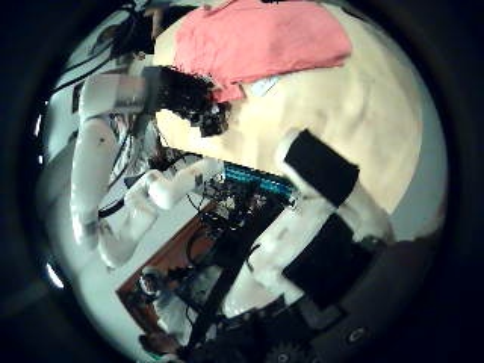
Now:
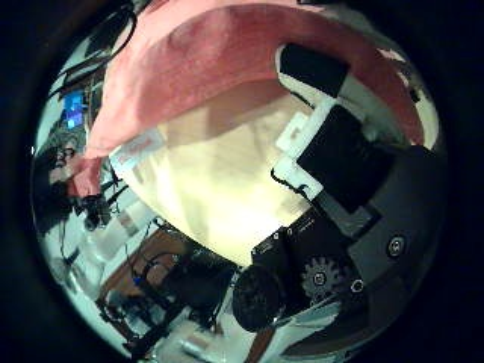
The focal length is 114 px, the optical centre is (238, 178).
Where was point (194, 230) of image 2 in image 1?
[265, 155]
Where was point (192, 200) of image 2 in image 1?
[271, 122]
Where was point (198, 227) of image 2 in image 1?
[271, 148]
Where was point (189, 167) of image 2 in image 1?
[273, 101]
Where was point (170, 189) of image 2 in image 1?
[253, 123]
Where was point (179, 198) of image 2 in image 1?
[259, 127]
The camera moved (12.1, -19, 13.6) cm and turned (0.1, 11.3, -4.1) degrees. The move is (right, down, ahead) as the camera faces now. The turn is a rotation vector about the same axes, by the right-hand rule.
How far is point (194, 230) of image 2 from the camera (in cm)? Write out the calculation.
Same point in image 1: (265, 155)
Lens distortion: too large to triangulate
Depth ≈ 23.6 cm
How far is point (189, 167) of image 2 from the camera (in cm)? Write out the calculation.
Same point in image 1: (273, 101)
Lens distortion: too large to triangulate
Depth ≈ 14.5 cm
